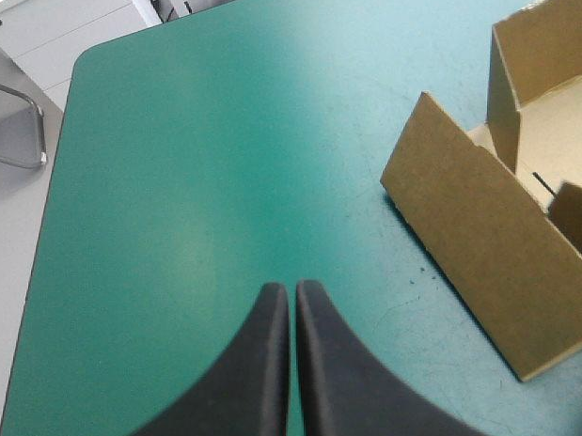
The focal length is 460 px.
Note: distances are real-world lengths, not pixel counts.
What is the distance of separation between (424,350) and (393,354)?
2.2 centimetres

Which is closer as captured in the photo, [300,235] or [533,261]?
[533,261]

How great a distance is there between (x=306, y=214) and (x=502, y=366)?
19.5 centimetres

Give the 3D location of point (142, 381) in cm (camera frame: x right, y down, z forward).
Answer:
(-12.3, 13.5, 39.4)

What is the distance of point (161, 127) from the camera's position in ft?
1.772

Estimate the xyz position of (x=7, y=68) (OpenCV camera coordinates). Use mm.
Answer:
(-1462, -775, 2366)

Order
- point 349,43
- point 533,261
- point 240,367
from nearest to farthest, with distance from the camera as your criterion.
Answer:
point 240,367
point 533,261
point 349,43

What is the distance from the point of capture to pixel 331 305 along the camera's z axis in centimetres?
10.0

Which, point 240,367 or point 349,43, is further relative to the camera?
point 349,43

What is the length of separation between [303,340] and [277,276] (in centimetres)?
31.2

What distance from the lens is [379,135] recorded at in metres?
0.452

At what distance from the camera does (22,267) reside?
165.8 centimetres

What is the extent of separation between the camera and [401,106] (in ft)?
1.517

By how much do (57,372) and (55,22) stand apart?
1.335m

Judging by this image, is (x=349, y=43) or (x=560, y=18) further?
(x=349, y=43)

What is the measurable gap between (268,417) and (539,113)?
0.434 m

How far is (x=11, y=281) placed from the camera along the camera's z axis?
1.639 m

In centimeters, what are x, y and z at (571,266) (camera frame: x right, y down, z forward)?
(15.8, 2.7, 27.0)

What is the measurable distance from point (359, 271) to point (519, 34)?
22.0 cm

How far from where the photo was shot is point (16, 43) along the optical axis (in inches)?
56.07

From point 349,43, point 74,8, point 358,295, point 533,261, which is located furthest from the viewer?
point 74,8

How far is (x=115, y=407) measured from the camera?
1.279ft

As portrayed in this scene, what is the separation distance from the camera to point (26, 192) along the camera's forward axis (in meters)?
1.848
